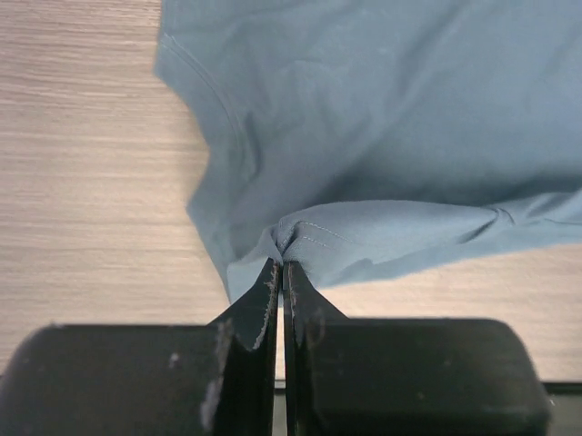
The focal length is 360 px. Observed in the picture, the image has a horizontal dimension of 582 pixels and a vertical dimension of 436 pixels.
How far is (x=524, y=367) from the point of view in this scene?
0.03 metres

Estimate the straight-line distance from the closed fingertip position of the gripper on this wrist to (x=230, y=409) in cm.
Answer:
11.1

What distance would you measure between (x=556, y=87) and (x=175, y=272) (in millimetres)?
367

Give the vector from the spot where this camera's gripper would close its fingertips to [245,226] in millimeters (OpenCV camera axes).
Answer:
(-38, -12, 167)

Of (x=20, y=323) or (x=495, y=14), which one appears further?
(x=20, y=323)

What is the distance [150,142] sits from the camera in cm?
29.6

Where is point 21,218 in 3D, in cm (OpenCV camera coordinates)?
(-23.6, -0.1, 30.8)

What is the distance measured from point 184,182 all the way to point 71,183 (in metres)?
0.10

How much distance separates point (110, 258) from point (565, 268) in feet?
1.41

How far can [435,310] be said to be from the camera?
1.140 feet

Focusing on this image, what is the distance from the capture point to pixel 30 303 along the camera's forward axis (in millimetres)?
329

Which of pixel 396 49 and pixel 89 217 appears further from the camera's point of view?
pixel 89 217

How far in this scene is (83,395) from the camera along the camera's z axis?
1.18 inches

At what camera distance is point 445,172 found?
1.016 ft

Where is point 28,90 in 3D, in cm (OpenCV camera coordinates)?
(-21.0, -10.4, 28.2)

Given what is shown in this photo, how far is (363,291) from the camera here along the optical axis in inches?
13.35

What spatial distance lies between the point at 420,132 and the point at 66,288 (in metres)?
0.35

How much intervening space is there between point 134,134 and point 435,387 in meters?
0.31

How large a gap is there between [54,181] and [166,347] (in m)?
0.33

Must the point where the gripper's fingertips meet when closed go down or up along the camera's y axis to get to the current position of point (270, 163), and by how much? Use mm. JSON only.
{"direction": "up", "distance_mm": 66}

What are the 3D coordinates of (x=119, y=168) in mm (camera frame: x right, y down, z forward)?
(-146, -44, 300)

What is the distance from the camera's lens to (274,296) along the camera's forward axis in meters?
0.10

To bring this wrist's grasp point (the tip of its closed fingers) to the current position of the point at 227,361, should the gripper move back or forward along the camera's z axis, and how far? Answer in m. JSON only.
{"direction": "back", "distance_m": 0.115}

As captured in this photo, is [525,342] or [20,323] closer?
[20,323]

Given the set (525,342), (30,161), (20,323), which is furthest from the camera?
(525,342)

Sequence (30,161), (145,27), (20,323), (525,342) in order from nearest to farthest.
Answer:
(145,27) < (30,161) < (20,323) < (525,342)

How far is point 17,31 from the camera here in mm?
271
